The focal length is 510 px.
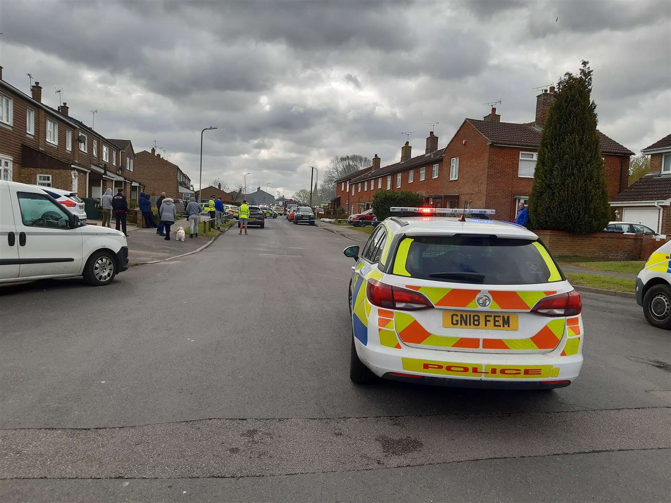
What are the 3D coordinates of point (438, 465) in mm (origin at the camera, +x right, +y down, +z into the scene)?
(666, 1388, 3326)

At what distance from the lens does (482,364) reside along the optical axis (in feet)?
12.5

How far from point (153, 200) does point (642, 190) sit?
142 feet

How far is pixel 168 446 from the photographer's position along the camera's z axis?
11.3 feet

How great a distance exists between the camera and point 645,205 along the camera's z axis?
25.8 metres

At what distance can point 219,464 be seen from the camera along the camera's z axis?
10.6 feet

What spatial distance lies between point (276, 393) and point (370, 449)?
1.23 meters

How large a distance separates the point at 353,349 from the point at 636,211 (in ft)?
89.0

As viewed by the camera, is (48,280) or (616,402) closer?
(616,402)

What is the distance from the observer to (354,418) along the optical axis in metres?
4.00

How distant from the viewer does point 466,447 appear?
141 inches

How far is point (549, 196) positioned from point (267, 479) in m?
17.1

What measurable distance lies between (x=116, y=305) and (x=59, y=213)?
234cm

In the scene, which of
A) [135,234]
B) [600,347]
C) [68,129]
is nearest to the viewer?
[600,347]

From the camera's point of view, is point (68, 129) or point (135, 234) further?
point (68, 129)

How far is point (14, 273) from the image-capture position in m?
8.20

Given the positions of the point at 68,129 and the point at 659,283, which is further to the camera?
the point at 68,129

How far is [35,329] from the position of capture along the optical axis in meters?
6.34

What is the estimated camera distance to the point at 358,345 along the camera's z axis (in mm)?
4355

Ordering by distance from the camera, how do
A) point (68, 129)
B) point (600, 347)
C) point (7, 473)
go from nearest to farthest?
1. point (7, 473)
2. point (600, 347)
3. point (68, 129)

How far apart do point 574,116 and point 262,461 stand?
17.8 meters

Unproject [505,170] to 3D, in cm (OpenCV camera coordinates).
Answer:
(964, -460, 2903)

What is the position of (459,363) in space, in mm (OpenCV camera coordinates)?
(922, 835, 3809)
